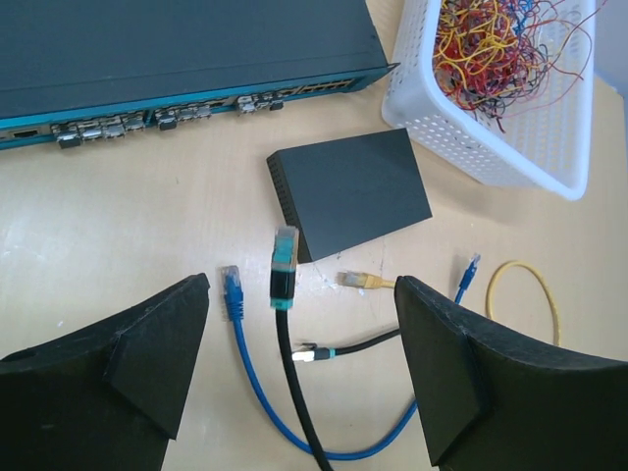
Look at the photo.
Express, in the camera's frame, the shift needed to bring the small black box at (351, 190) to the location of the white basket at (544, 147): left/right, up/down, forward/back. [centimetres]
right 24.5, up 6.8, forward 10.9
For grasp planning: is the width of the small black box at (351, 190) more than 6.6 cm?
yes
